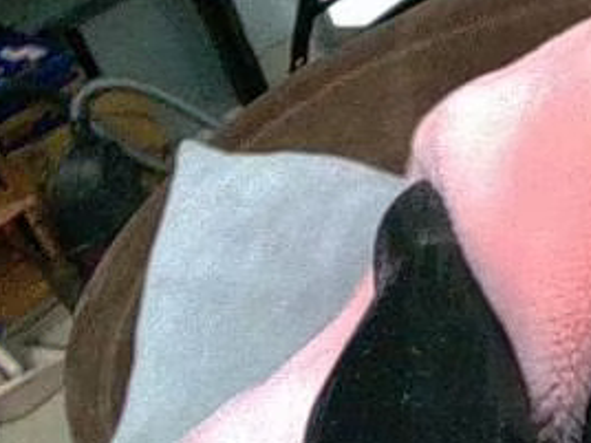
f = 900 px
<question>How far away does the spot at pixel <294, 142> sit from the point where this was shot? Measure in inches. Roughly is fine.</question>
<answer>28 inches</answer>
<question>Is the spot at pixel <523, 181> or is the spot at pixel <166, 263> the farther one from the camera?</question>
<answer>the spot at pixel <166, 263></answer>
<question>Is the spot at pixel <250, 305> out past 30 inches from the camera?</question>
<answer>no</answer>
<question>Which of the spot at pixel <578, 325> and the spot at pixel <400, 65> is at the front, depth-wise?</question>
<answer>the spot at pixel <578, 325></answer>
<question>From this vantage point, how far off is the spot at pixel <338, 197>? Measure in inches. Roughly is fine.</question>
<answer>22 inches</answer>
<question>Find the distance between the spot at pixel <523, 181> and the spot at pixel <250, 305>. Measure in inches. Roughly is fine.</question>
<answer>19 inches</answer>
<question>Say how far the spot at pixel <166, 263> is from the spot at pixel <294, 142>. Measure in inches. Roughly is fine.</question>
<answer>6 inches</answer>
